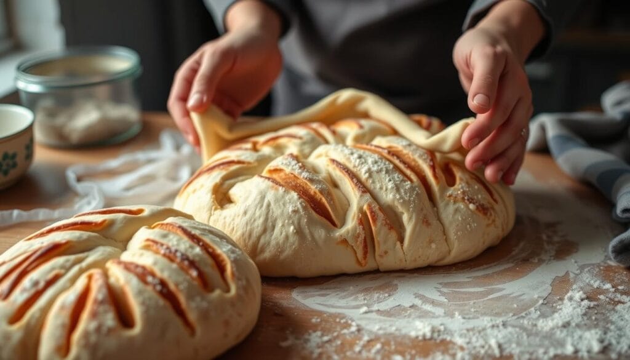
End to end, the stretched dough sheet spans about 298 millimeters.
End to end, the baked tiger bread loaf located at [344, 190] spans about 306 millimeters.
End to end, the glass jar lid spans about 166 millimeters.
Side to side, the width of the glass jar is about 152 millimeters.
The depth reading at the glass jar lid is 1281 millimeters.
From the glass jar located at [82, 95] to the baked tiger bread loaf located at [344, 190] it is 442 millimeters.
